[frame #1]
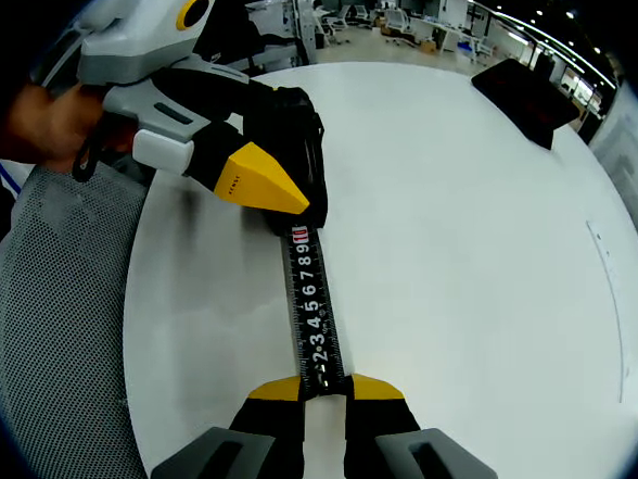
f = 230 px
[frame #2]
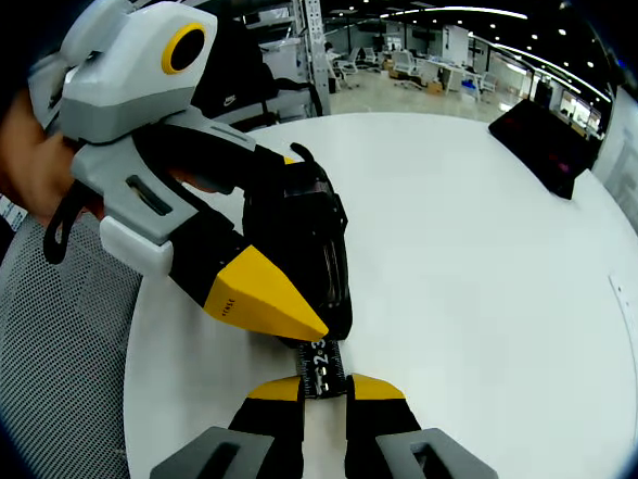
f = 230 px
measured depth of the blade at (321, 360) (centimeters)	11.5
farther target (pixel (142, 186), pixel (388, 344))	pixel (388, 344)
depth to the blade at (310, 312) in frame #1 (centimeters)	11.5
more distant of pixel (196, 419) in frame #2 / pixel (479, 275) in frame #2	pixel (479, 275) in frame #2
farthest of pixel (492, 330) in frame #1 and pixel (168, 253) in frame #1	pixel (168, 253) in frame #1
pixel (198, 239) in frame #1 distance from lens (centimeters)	17.9
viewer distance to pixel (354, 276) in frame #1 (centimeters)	15.0
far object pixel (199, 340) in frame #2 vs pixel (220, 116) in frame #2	pixel (220, 116) in frame #2
